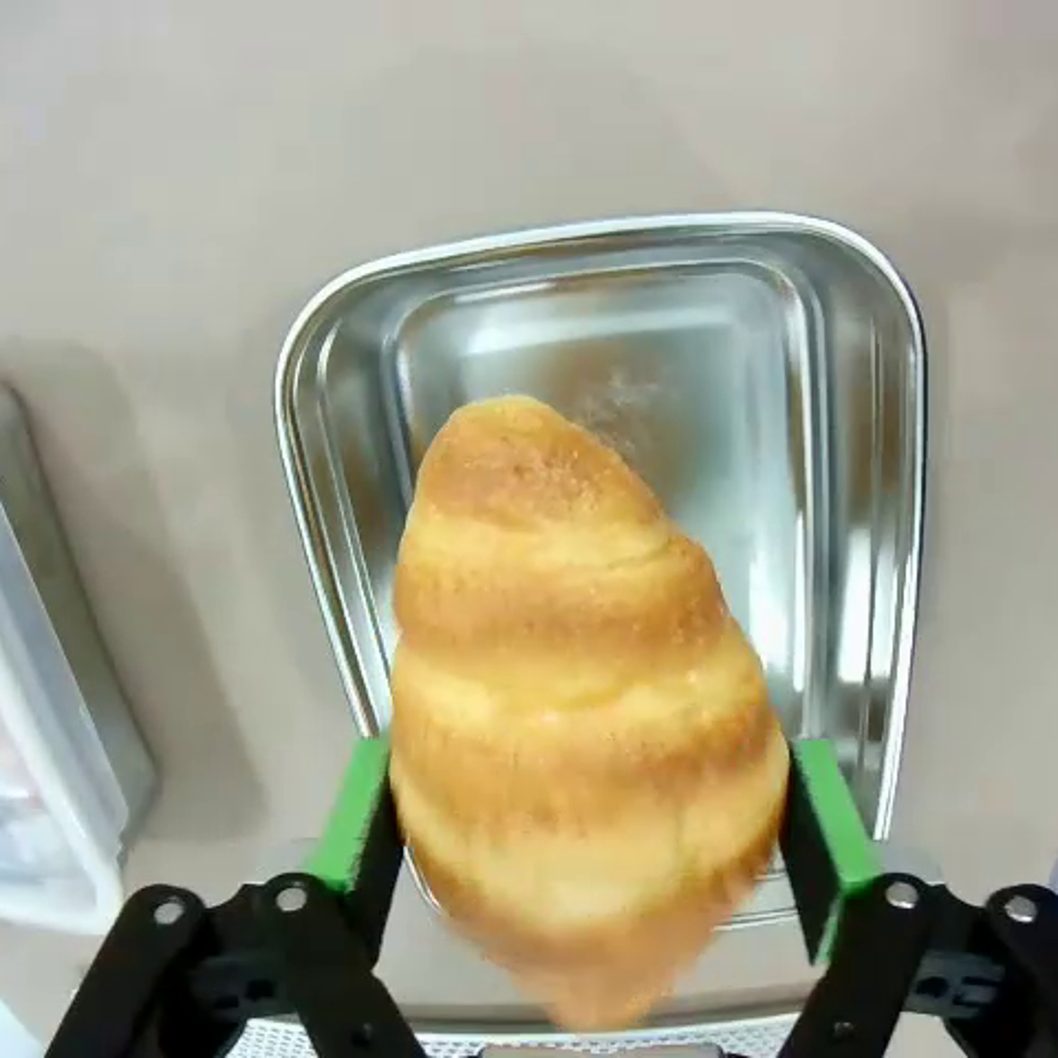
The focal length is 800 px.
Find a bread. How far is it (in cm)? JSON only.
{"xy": [580, 728], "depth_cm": 10.0}
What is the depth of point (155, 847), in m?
0.278
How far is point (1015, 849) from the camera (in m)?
0.272
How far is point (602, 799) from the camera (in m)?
0.101
